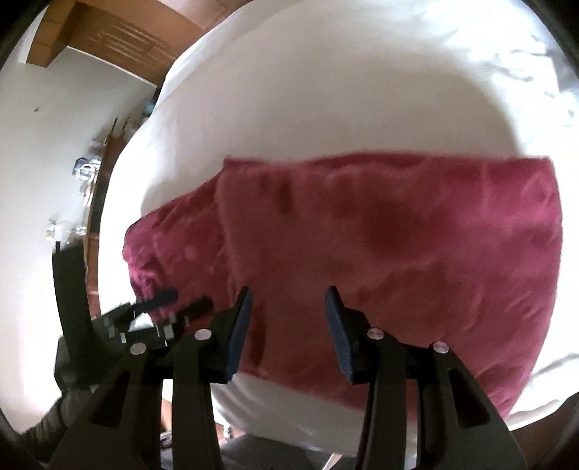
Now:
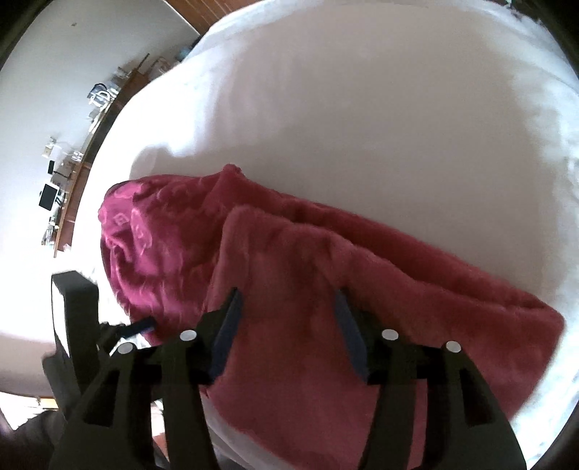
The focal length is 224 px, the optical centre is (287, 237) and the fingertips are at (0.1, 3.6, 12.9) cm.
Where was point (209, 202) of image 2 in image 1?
[218, 195]
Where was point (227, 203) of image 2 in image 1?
[235, 186]
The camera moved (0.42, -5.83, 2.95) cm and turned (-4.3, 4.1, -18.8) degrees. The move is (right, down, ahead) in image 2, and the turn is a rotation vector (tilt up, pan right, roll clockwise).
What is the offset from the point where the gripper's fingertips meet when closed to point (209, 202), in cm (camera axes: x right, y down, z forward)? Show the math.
Match in image 1: (218, 195)
Lens distortion: small
Without the rotation = (218, 195) rotated by (4.3, -4.1, 18.8) degrees = (220, 153)
Disparity in y = 153 - 202 = -49 px
Pixels from centre = 153 - 237 = -84 px
Depth = (focal length * move down - pixels from centre * move ahead) / disparity = (224 * (-5.83) - (-84) * 2.95) / (-49) = (-1305.92 - (-247.8)) / (-49) = -1058.12 / (-49) = 21.6 cm
Right of the camera: about -7.9 cm
Down from the camera: about -3.6 cm
Offset = (right, down, depth) - fingertips = (-7.9, -3.6, 21.6) - (0.1, 3.6, 12.9) = (-8.0, -7.2, 8.7) cm
Between the fingers? no
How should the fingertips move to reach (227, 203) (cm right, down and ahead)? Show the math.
Match in image 1: (235, 186)
Lens distortion: small
Without the rotation = (235, 186) rotated by (4.3, -4.1, 18.8) degrees = (240, 150)
Disparity in y = 150 - 203 = -53 px
Pixels from centre = 150 - 237 = -87 px
Depth = (focal length * move down - pixels from centre * move ahead) / disparity = (224 * (-5.83) - (-87) * 2.95) / (-53) = (-1305.92 - (-256.65)) / (-53) = -1049.27 / (-53) = 19.8 cm
Right of the camera: about -5.5 cm
Down from the camera: about -3.1 cm
Offset = (right, down, depth) - fingertips = (-5.5, -3.1, 19.8) - (0.1, 3.6, 12.9) = (-5.6, -6.7, 6.9) cm
Between the fingers? no
